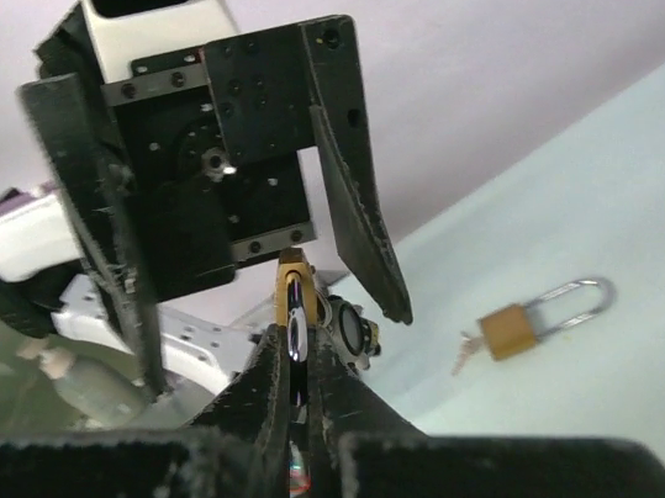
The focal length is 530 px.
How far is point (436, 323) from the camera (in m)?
0.62
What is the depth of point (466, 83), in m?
0.73
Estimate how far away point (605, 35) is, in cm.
72.1
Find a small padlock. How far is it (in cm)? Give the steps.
Location: (507, 330)
Edges: (485, 342), (612, 286)
Apparent span = √((612 - 485)² + (342 - 286)²) = 139 px
Physical span ≈ 13.2 cm
Depth = focal length × physical span / apparent span = 530 × 13.2 / 139 = 50.3 cm
